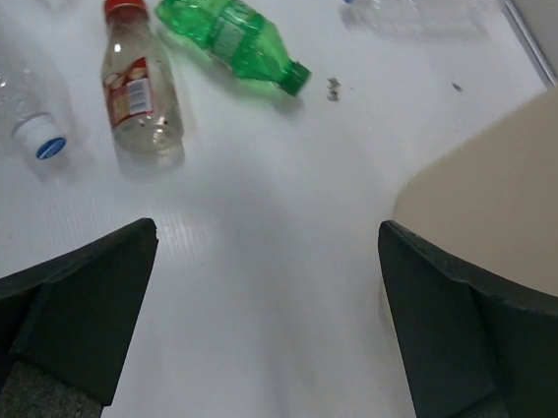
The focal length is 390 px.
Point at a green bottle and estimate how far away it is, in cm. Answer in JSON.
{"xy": [196, 9], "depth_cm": 35.2}
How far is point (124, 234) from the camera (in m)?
0.12
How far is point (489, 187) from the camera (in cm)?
24.7
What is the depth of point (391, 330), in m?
0.35
